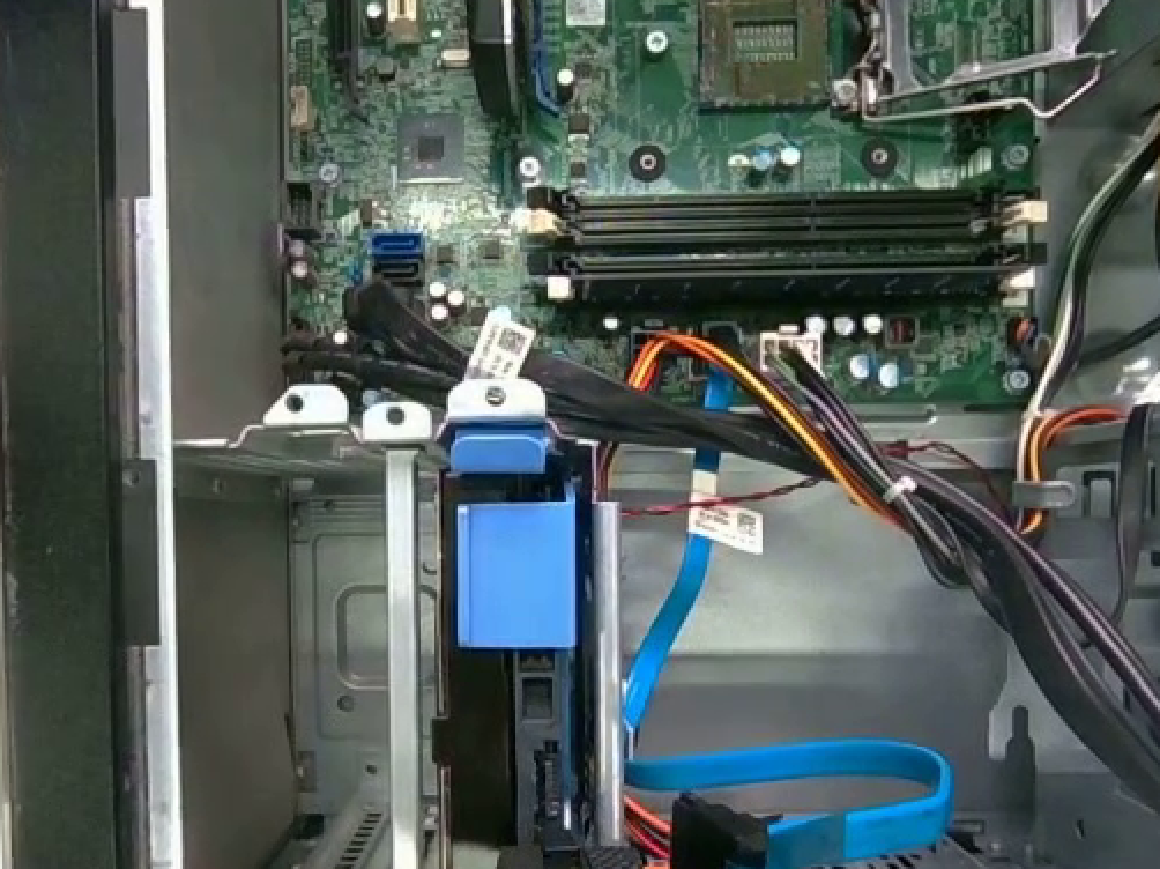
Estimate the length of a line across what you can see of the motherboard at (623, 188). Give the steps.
Actual span: about 24.1 cm
Endpoints: (287, 188), (1031, 188)
Span in pixels = 1031 - 287 = 744 px
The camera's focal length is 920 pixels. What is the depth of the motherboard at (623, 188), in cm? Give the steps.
Depth = focal length * actual span / span in pixels = 920 * 24.1 / 744 = 29.8 cm
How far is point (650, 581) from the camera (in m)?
0.320
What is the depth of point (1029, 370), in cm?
29.4
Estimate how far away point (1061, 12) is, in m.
0.272
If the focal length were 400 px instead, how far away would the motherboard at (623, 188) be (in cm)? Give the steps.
Depth = focal length * actual span / span in pixels = 400 * 24.1 / 744 = 13.0 cm
